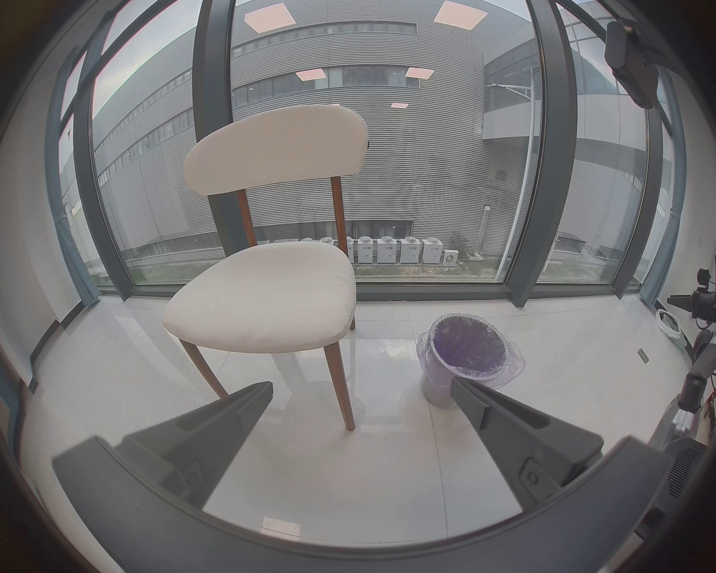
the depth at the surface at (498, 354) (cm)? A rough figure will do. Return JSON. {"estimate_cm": 43}
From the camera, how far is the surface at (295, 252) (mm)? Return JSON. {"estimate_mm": 459}
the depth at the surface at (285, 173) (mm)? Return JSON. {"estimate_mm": 389}
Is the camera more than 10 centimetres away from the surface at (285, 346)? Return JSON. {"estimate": true}
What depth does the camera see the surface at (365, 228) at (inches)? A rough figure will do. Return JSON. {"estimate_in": 34}
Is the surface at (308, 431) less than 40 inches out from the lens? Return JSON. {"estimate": true}
